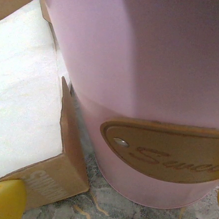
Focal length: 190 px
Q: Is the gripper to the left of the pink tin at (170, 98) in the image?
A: yes
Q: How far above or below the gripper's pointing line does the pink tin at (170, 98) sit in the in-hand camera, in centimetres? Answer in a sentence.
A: Offset is 5.5 cm up.
